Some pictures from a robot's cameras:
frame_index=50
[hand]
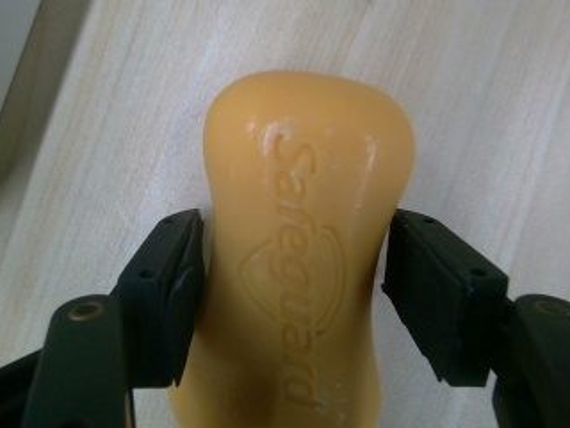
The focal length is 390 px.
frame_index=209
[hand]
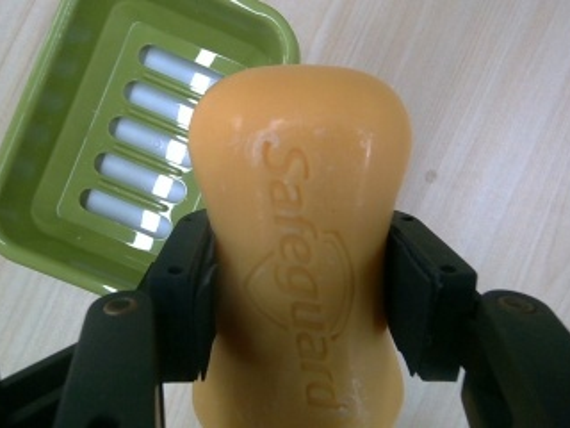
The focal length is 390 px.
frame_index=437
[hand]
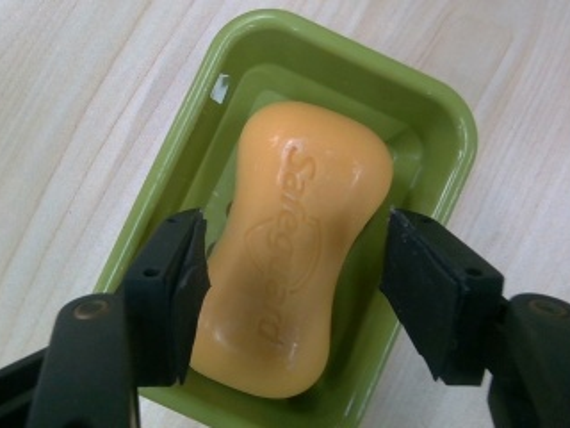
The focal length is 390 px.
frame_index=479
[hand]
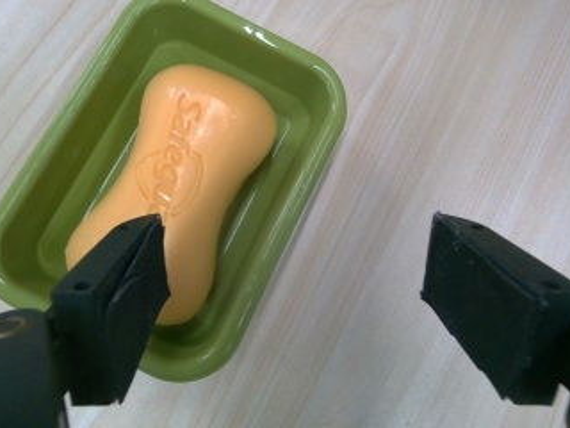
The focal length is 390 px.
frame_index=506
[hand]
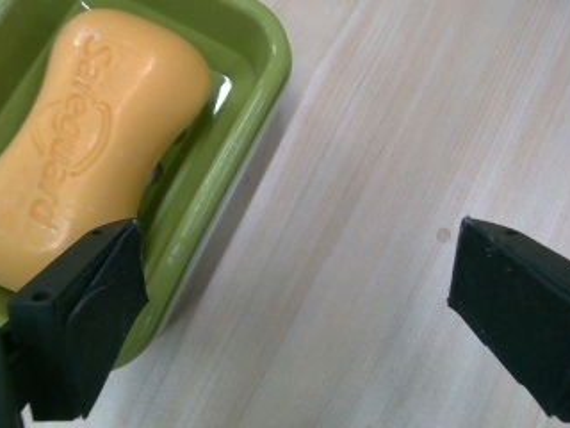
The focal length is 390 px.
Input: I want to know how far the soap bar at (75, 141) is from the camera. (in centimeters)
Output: Maybe 10.2cm.
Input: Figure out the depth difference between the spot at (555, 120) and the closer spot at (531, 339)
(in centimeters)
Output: About 10.7cm further away.
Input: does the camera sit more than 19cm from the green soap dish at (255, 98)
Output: nope
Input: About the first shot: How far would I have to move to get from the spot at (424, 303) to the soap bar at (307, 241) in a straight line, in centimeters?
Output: About 2.7cm, straight-line.
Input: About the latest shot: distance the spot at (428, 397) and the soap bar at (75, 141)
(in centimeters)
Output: Around 15.2cm, point to point.
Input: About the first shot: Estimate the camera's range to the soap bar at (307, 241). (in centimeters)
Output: I'd say 7.7cm.
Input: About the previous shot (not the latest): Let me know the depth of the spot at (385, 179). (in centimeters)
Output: It's 18.3cm away.
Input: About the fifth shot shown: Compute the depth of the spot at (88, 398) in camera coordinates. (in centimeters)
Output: 6.6cm, roughly.
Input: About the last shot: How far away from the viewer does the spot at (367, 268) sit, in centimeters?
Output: Its depth is about 15.6cm.
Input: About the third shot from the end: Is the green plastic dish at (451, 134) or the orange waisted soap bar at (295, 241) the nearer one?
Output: The orange waisted soap bar is nearer.
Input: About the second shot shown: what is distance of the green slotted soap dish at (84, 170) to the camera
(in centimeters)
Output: Estimated at 16.5cm.
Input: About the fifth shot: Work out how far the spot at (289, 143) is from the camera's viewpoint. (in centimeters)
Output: Looks like 15.8cm.
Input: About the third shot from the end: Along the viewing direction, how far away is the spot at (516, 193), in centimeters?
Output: The spot at (516, 193) sits about 16.5cm away.
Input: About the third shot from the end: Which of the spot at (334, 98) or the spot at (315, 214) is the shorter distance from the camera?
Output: The spot at (315, 214) is closer.
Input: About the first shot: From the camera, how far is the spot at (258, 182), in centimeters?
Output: 7.7cm or so.
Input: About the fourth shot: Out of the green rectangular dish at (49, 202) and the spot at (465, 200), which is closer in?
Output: That's the green rectangular dish at (49, 202).
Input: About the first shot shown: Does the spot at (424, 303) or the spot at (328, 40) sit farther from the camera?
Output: The spot at (328, 40) is the farther one.
